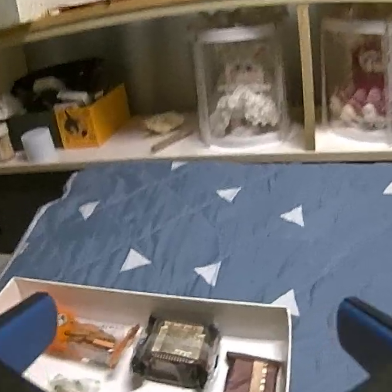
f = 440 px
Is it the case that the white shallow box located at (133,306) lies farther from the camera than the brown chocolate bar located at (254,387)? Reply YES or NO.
YES
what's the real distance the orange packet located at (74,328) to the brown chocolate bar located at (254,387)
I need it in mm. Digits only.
193
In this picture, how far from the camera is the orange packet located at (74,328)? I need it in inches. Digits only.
17
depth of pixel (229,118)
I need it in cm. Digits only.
75
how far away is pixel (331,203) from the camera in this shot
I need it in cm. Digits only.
59
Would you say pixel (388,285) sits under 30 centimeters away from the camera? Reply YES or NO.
NO
